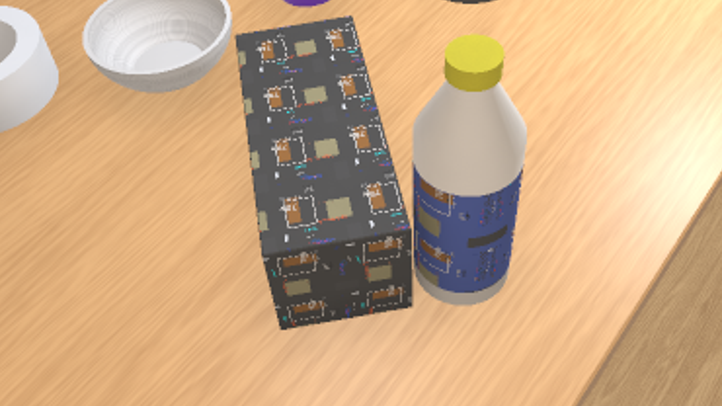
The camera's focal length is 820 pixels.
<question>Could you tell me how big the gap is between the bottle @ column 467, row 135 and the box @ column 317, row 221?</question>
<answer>About 7 mm.</answer>
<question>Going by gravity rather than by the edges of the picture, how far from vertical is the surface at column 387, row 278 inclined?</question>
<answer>About 0 degrees.</answer>
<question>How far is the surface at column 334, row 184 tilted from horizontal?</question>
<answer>About 0 degrees.</answer>
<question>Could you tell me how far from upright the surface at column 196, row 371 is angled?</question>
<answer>About 90 degrees.</answer>
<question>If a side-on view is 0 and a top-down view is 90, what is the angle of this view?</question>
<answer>About 50 degrees.</answer>
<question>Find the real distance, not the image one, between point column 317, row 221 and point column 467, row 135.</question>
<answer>About 108 mm.</answer>
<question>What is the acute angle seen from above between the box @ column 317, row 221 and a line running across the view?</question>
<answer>About 80 degrees.</answer>
